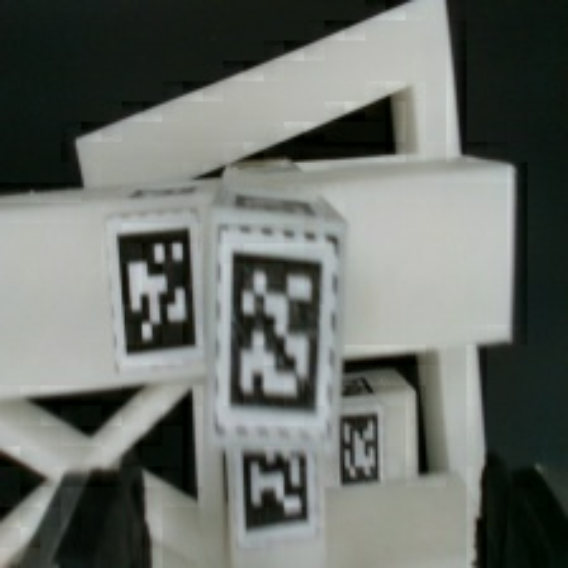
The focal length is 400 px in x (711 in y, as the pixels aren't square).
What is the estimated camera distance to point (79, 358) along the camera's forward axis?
0.114 meters

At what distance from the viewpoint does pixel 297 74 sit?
0.597 ft

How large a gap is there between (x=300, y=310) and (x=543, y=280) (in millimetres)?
204

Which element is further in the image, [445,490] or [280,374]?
[445,490]

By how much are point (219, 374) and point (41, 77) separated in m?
0.165

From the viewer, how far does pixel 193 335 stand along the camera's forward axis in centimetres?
11.6

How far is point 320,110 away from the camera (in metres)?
0.184

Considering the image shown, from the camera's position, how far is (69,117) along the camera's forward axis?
0.650 feet

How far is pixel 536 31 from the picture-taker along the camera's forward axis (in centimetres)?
21.5

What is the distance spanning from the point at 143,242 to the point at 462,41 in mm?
177

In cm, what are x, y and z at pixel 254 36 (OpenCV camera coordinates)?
(-1.7, -6.9, 20.2)

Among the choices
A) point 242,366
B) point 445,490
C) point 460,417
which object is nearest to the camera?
point 242,366

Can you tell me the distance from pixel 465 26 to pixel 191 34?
0.141 metres

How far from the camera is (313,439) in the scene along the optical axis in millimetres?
90

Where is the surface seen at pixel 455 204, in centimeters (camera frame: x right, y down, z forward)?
(4.9, -1.2, 11.7)

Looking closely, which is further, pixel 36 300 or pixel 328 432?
pixel 36 300

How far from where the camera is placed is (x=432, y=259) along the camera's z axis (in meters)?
0.119

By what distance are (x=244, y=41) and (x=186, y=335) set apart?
11.6cm

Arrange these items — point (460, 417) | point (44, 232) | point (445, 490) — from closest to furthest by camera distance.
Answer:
point (44, 232) → point (445, 490) → point (460, 417)

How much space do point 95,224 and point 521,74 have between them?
0.214 meters

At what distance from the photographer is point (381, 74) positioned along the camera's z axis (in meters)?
0.185

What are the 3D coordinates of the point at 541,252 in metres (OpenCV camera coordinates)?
(0.144, -0.009, 0.229)

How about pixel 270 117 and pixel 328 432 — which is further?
pixel 270 117
